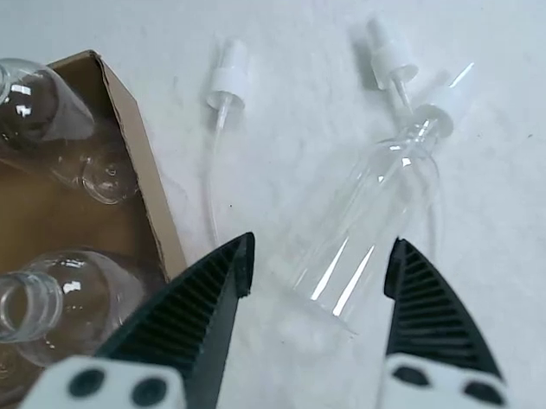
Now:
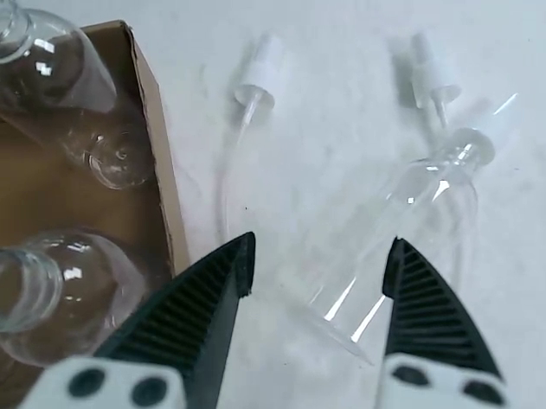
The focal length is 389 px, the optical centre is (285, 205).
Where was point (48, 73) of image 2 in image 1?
[28, 113]
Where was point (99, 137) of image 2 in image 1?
[88, 159]
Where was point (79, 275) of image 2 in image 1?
[78, 287]
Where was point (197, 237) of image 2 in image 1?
[189, 238]
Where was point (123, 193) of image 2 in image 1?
[117, 207]
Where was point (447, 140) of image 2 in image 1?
[409, 118]
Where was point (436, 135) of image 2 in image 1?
[400, 114]
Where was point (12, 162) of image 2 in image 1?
[12, 191]
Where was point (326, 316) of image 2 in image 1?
[312, 297]
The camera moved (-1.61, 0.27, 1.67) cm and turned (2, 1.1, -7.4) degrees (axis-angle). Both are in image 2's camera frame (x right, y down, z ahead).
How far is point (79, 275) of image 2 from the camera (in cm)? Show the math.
Match in image 1: (78, 287)
Lens distortion: small
Corrected for the turn = (78, 287) rotated by (-2, -1.1, 7.4) degrees = (57, 274)
Shift in x = 57 - 79 = -22 px
Pixels from centre = 57 - 285 = -228 px
Depth = (focal length × move right - pixels from centre × move ahead) / shift = (389 × (-1.61) - (-228) × 1.67) / (-22) = (-626.29 - (-380.76)) / (-22) = -245.53 / (-22) = 11.2 cm
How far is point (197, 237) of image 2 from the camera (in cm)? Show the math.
Match in image 1: (189, 238)
Lens distortion: small
Corrected for the turn = (189, 238) rotated by (-2, -1.1, 7.4) degrees = (176, 239)
Shift in x = 176 - 197 = -21 px
Pixels from centre = 176 - 285 = -109 px
Depth = (focal length × move right - pixels from centre × move ahead) / shift = (389 × (-1.61) - (-109) × 1.67) / (-21) = (-626.29 - (-182.03)) / (-21) = -444.26 / (-21) = 21.2 cm
